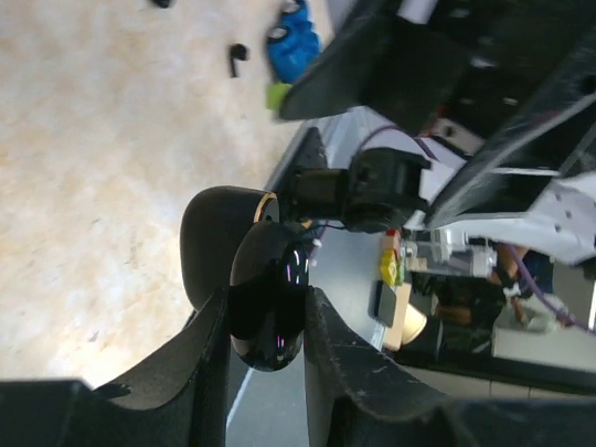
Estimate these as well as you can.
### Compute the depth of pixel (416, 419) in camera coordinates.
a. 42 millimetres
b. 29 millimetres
a

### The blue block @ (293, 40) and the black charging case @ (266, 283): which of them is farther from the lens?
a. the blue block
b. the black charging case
a

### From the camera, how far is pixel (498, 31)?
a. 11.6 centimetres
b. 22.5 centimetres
b

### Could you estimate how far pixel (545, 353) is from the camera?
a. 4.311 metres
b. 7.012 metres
a

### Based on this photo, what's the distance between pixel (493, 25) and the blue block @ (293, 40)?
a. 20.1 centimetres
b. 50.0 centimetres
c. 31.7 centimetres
c

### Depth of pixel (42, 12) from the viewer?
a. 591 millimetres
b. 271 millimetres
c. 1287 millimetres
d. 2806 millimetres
b

